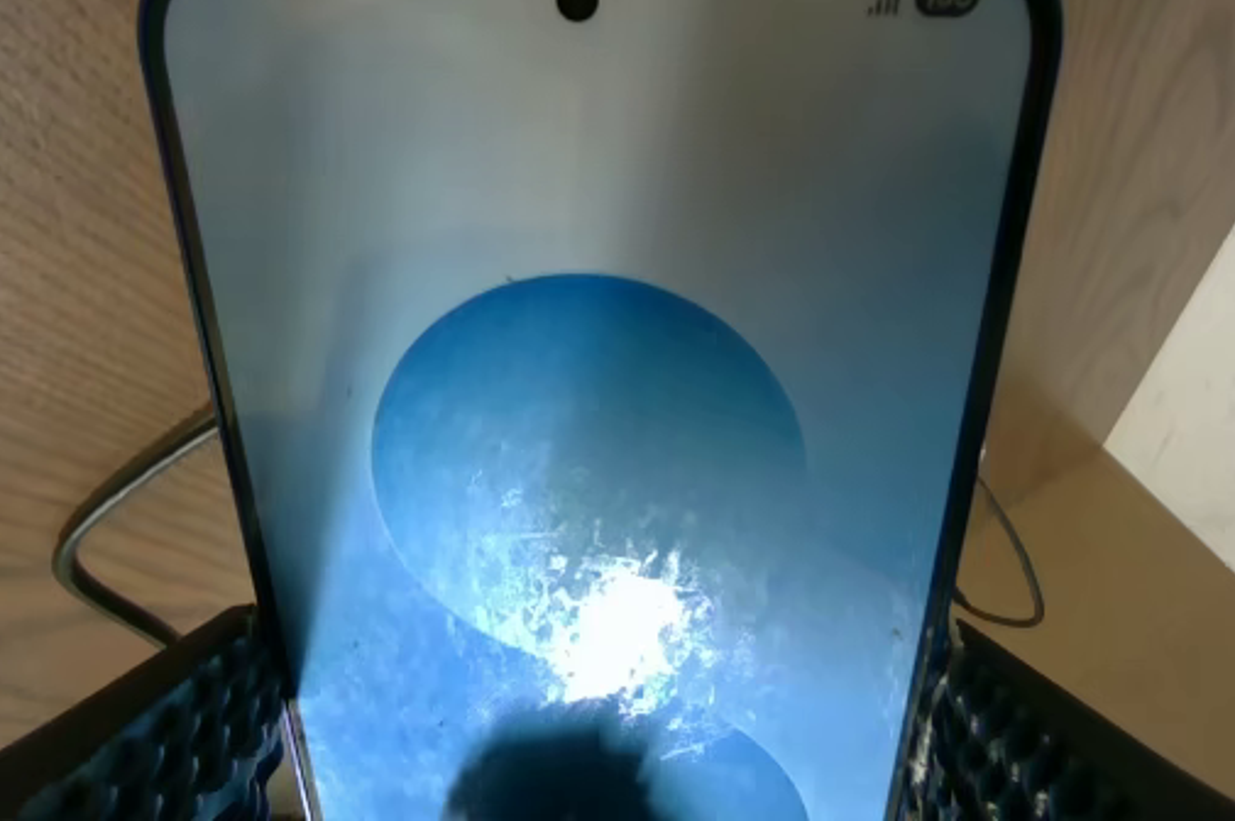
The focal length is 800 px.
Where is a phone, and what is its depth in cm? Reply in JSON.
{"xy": [602, 189], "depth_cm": 7.5}
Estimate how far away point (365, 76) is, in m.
0.071
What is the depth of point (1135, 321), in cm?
56.9
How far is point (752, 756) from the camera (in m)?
0.097
